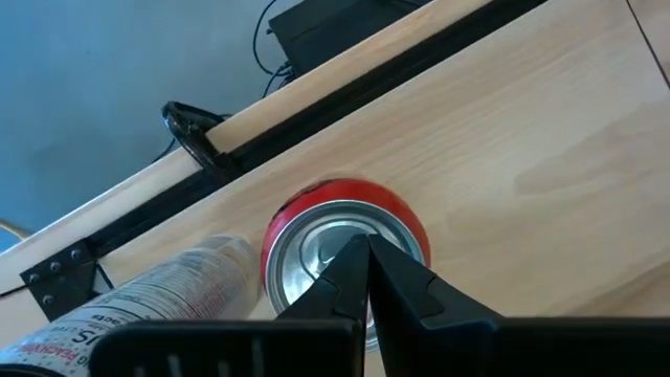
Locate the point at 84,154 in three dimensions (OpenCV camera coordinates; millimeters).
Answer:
(-829, -122, 1100)

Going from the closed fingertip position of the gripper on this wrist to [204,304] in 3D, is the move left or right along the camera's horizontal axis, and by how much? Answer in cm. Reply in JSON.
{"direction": "left", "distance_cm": 6.5}

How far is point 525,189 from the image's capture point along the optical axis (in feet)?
0.75

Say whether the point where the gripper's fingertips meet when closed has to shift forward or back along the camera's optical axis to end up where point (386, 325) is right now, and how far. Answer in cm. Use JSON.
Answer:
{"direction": "back", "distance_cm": 2.9}

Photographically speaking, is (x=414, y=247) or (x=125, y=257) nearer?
(x=414, y=247)

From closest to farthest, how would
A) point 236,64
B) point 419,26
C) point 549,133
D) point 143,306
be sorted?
1. point 143,306
2. point 549,133
3. point 419,26
4. point 236,64

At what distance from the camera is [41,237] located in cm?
26.1

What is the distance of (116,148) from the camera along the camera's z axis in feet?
3.59

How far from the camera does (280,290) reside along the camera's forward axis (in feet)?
0.43

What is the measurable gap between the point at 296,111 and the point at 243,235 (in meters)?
0.10

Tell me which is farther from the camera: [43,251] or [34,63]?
[34,63]

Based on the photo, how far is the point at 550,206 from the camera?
22.9cm

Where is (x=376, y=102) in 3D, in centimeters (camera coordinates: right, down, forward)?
(2.6, -5.9, 22.5)

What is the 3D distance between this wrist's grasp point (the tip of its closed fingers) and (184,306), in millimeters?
76

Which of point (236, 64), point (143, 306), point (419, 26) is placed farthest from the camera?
point (236, 64)

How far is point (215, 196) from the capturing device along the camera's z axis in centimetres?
23.2

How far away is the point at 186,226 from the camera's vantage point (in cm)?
23.5

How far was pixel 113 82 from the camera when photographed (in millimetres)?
1075

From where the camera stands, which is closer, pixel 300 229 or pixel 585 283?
pixel 300 229

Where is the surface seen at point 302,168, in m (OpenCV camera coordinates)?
(-0.024, -0.016, 0.230)

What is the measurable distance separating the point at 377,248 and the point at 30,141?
144.1 cm

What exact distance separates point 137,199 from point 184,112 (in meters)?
0.08

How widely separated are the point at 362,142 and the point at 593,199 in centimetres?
16.1

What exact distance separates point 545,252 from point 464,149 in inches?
3.63

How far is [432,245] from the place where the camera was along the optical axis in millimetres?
233

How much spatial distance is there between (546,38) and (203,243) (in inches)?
10.20

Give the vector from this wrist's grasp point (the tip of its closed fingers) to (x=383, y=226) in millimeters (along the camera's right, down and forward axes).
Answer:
(7, -6, 16)
